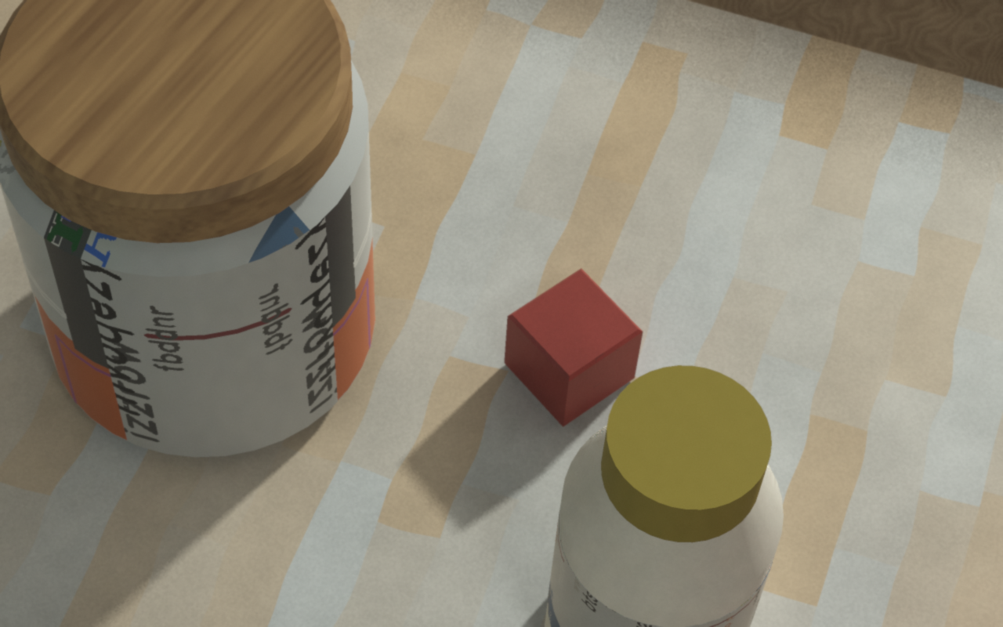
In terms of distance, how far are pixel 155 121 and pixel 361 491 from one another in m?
0.109

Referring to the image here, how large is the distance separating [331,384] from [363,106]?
0.231 feet

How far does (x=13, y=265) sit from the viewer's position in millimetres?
472

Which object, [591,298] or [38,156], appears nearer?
[38,156]

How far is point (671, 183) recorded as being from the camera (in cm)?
49.3

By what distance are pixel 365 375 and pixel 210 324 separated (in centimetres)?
7.2

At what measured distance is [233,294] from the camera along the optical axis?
1.266 ft

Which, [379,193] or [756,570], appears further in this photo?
[379,193]

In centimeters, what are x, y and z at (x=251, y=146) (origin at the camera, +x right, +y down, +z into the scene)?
(-4.8, -3.2, 37.0)

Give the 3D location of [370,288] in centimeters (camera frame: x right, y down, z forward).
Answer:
(-3.0, -0.6, 43.8)

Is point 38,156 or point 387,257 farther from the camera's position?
point 387,257

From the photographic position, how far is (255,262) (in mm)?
380

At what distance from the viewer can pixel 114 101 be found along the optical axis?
0.375 meters

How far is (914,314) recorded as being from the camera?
1.553 ft

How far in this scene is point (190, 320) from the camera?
390 millimetres

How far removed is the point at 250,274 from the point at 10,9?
173mm

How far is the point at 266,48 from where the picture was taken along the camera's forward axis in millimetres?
384
